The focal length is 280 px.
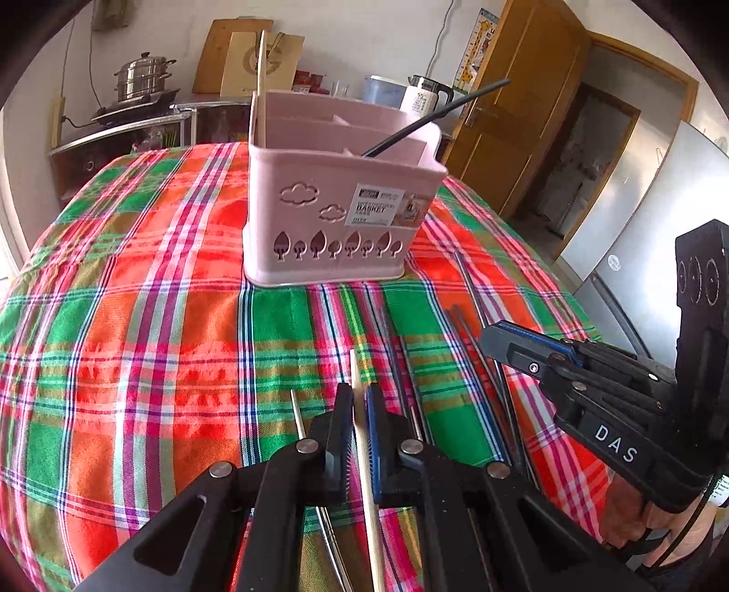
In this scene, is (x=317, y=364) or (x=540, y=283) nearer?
(x=317, y=364)

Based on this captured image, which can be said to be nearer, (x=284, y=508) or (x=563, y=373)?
(x=284, y=508)

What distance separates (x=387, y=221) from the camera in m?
0.21

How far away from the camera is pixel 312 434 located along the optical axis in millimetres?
86

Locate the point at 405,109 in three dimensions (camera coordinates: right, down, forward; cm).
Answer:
(18.9, -89.5, 93.6)

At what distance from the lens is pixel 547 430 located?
0.19m

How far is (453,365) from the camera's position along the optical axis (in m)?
0.21

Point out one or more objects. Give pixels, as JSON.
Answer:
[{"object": "chopstick", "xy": [360, 412]}]

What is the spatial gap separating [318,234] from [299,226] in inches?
0.67

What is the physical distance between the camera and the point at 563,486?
154mm

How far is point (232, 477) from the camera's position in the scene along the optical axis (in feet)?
0.21

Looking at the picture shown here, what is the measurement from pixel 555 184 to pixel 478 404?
3674mm

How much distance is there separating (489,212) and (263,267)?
44.7 cm

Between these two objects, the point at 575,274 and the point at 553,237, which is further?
the point at 553,237

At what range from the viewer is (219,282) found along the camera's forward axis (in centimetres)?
19.6

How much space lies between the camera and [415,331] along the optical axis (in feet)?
0.72

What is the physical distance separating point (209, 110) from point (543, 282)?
1279 millimetres

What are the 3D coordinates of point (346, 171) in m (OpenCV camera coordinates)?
(-0.009, -0.094, 0.161)
